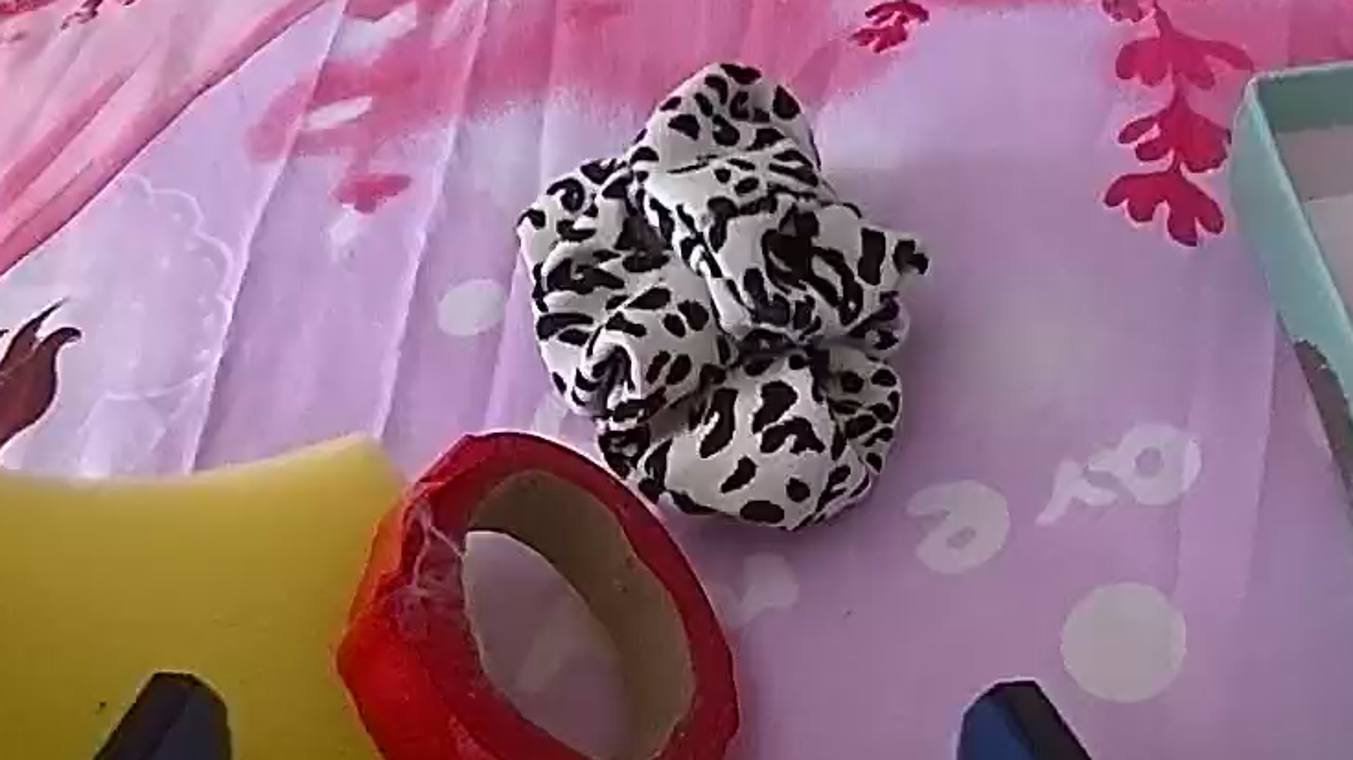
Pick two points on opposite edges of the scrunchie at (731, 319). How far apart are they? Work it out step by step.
Real span: about 5.2 cm
Edges: (596, 427), (866, 216)
Apparent span = sqrt((866 - 596)^2 + (427 - 216)^2) = 343 px
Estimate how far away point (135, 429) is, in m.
0.22
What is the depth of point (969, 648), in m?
0.15
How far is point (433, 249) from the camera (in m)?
0.23
